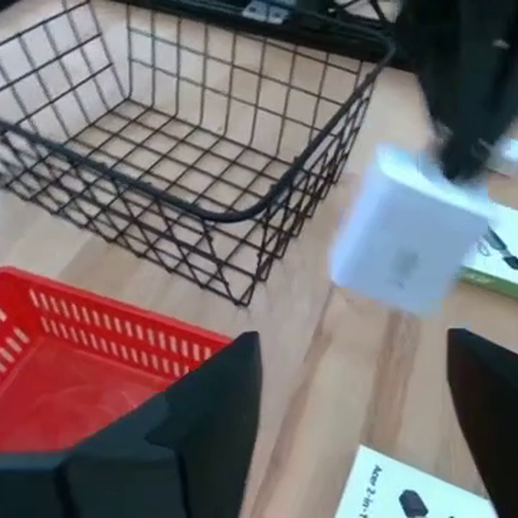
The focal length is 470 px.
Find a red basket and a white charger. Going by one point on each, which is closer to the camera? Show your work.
Red basket: pixel (46, 357), depth ≈ 29.6 cm
White charger: pixel (410, 232), depth ≈ 14.7 cm
Depths: 14.7 < 29.6
Closer: white charger
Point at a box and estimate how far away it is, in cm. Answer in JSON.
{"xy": [512, 265], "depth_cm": 35.9}
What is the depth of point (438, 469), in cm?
27.4
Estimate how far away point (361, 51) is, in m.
0.555
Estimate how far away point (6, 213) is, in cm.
36.8
